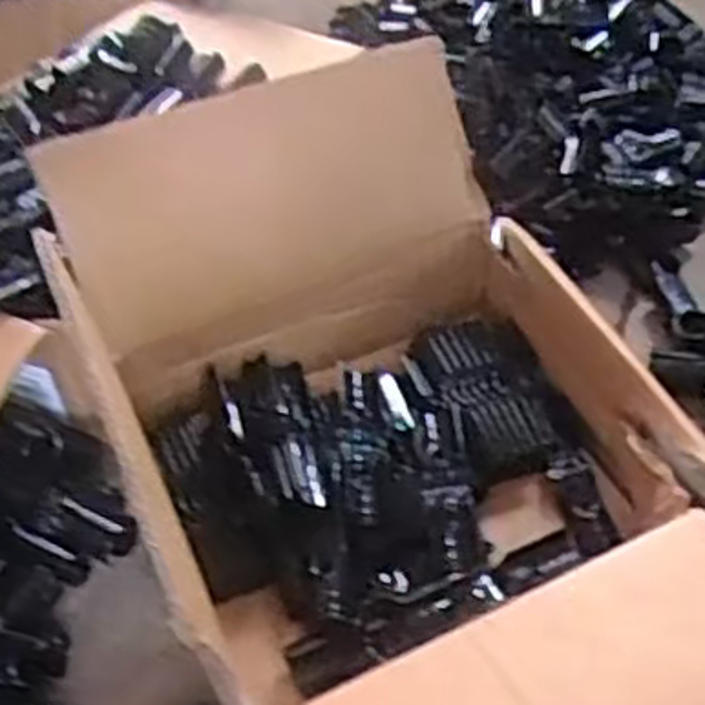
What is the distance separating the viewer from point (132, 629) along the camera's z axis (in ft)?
2.724

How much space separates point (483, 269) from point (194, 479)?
0.903 feet

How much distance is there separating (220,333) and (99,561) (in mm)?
187

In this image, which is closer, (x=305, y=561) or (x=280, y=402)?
(x=305, y=561)

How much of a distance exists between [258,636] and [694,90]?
2.381 ft

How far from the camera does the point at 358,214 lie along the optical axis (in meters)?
0.856

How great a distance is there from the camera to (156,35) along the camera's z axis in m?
1.123

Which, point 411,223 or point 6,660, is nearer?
point 6,660

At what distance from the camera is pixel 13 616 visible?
2.666 ft

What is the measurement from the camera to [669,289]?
3.248ft

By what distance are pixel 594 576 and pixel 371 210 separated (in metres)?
0.328

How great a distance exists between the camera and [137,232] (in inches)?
32.15

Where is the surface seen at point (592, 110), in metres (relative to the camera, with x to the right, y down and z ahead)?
(0.229, -0.228, 1.123)

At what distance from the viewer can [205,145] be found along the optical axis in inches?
31.59

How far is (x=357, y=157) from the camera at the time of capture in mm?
840

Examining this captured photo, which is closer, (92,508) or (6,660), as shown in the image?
(6,660)

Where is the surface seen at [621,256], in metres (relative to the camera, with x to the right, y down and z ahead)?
(0.241, -0.084, 1.040)

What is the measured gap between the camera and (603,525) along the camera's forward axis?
2.610 feet

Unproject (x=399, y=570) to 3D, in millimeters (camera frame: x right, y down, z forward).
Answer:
(31, 146, 765)

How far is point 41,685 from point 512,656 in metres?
0.342

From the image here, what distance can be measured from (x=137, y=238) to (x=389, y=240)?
182 millimetres
